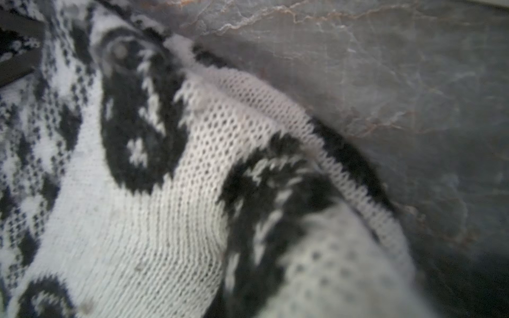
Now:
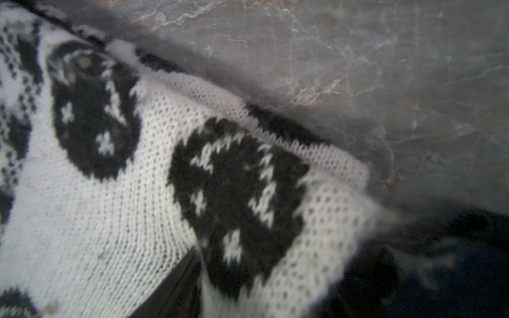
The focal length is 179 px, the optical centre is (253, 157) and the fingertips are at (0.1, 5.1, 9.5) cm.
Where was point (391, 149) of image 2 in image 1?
[465, 202]
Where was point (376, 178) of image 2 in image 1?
[440, 234]
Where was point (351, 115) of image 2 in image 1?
[414, 155]
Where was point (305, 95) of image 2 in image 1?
[358, 126]
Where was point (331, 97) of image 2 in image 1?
[390, 131]
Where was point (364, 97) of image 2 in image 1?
[433, 136]
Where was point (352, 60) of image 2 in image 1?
[422, 91]
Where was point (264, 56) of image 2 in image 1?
[312, 77]
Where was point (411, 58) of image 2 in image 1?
[502, 96]
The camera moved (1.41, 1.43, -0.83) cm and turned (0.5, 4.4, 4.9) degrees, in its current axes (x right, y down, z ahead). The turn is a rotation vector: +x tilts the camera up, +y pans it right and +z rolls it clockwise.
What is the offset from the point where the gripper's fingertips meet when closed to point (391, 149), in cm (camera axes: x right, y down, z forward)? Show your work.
Same point in image 1: (465, 202)
Lens distortion: small
Without the rotation = (465, 202) rotated by (-0.5, -4.4, -4.9) degrees = (438, 184)
Parallax in x = 438 − 391 = 47 px
Pixels from centre = 438 − 253 = 185 px
Depth = (focal length × move right − pixels from centre × move ahead) ÷ parallax = (179 × 1.41 − 185 × (-0.83)) ÷ 47 = (252.39 − (-153.55)) ÷ 47 = 405.94 ÷ 47 = 8.6 cm
Right of the camera = (x − centre x) × depth ÷ focal length = (391 − 253) × 8.6 ÷ 179 = 6.6 cm
Down from the camera = (y − centre y) × depth ÷ focal length = (149 − 157) × 8.6 ÷ 179 = -0.4 cm
Offset = (right, down, depth) − fingertips = (6.6, -0.4, 8.6) − (0.1, 5.1, 9.5) = (6.5, -5.5, -0.9) cm
If I closed now, would that point be between the fingertips? no
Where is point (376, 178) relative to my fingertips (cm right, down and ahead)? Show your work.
Same point in image 1: (440, 234)
Lens distortion: small
Without the rotation = (440, 234) rotated by (-0.5, -4.4, -4.9) degrees = (419, 216)
Parallax in x = 419 − 376 = 43 px
Pixels from centre = 419 − 253 = 166 px
Depth = (focal length × move right − pixels from centre × move ahead) ÷ parallax = (179 × 1.41 − 166 × (-0.83)) ÷ 43 = (252.39 − (-137.78)) ÷ 43 = 390.17 ÷ 43 = 9.1 cm
Right of the camera = (x − centre x) × depth ÷ focal length = (376 − 253) × 9.1 ÷ 179 = 6.3 cm
Down from the camera = (y − centre y) × depth ÷ focal length = (178 − 157) × 9.1 ÷ 179 = 1.1 cm
Offset = (right, down, depth) − fingertips = (6.3, 1.1, 9.1) − (0.1, 5.1, 9.5) = (6.2, -4.0, -0.4) cm
If I closed now, would that point be between the fingertips? no
